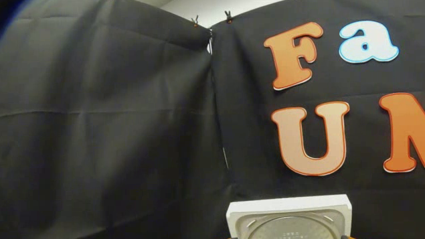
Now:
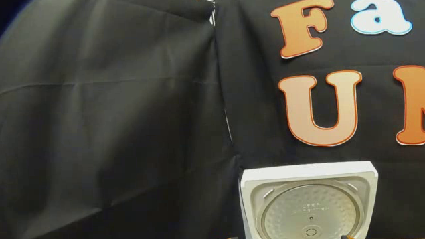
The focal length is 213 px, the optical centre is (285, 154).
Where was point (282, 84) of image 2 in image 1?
[274, 115]
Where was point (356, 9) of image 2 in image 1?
[344, 37]
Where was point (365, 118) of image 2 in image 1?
[353, 148]
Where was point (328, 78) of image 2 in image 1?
[318, 110]
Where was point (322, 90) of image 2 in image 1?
[312, 121]
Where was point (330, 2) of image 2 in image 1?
[319, 30]
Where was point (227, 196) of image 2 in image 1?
[223, 221]
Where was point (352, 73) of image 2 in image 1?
[340, 104]
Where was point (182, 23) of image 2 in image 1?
[180, 52]
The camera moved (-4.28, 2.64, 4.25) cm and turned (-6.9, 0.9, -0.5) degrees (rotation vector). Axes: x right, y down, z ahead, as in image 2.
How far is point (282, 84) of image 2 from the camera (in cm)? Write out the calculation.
Match in image 1: (274, 115)
Lens distortion: too large to triangulate
Depth: about 84.6 cm
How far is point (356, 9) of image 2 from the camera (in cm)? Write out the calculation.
Match in image 1: (344, 37)
Lens distortion: too large to triangulate
Depth: about 60.0 cm
